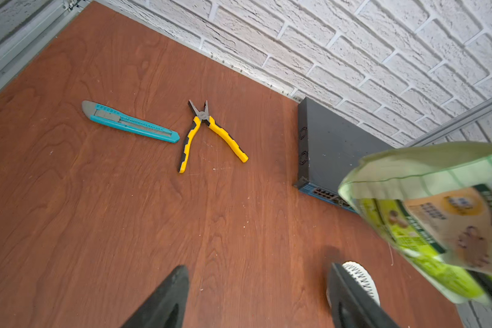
### Which direction should the gripper move sideways to line up with the yellow-black cutter at (202, 117)?
left

### in this photo, which way does the teal cutter at (99, 113) have to slide to end up at the yellow-black cutter at (202, 117): right or left?
right

